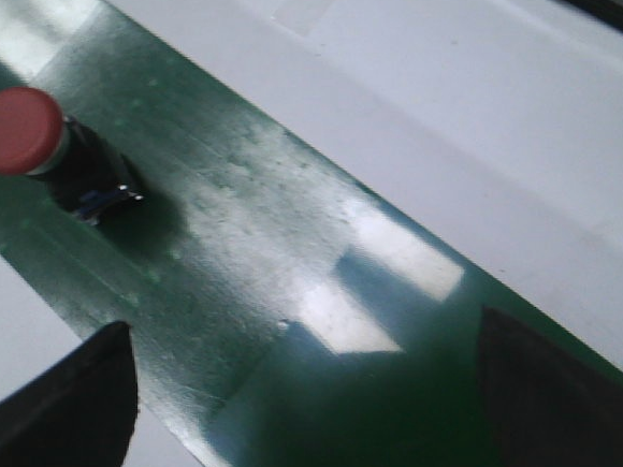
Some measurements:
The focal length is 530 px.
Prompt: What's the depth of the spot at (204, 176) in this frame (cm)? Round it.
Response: Around 27 centimeters

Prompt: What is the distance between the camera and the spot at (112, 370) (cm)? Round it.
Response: Around 10 centimeters

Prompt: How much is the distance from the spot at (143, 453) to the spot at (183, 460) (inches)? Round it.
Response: Around 1 inch

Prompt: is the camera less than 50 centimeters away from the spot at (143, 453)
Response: Yes

